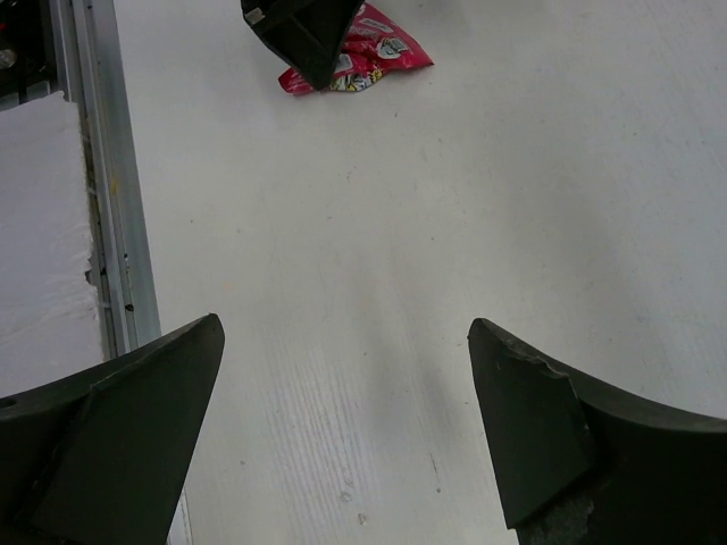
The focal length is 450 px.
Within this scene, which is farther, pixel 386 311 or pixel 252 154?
pixel 252 154

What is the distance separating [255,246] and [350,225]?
0.226ft

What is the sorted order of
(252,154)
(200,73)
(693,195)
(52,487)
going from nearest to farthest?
1. (52,487)
2. (693,195)
3. (252,154)
4. (200,73)

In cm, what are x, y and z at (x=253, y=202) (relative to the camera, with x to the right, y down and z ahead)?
(-7.9, -5.5, 32.0)

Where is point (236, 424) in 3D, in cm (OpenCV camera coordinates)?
(-8.2, 9.3, 28.5)

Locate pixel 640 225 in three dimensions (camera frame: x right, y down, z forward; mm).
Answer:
(172, -34, 275)

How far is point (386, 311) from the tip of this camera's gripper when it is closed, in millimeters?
139

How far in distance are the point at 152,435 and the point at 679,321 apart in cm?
28.3

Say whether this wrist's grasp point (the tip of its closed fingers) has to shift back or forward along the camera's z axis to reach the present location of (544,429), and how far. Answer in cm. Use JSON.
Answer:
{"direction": "back", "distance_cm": 6.0}

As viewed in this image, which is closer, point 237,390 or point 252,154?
point 237,390

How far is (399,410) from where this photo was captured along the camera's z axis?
27.2 cm

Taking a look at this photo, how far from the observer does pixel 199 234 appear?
321 mm

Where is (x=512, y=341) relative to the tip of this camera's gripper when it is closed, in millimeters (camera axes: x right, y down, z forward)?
(47, 0, -29)

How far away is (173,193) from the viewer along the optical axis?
13.10 inches

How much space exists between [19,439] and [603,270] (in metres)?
0.29

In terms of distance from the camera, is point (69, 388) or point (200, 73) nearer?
point (69, 388)

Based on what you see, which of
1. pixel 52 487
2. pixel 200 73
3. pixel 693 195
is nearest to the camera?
pixel 52 487

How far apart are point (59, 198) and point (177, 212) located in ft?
0.34

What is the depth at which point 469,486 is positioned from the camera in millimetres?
256

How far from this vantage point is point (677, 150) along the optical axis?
282mm

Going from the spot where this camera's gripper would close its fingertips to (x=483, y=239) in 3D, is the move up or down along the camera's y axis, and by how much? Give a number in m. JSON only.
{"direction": "up", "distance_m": 0.043}

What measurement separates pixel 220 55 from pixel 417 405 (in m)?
0.31

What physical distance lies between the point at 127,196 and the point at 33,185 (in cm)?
8.0

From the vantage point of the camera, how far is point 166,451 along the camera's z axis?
0.11 metres

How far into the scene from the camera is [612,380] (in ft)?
0.84

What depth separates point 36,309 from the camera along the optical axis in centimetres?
32.4

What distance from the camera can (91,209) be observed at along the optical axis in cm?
34.2
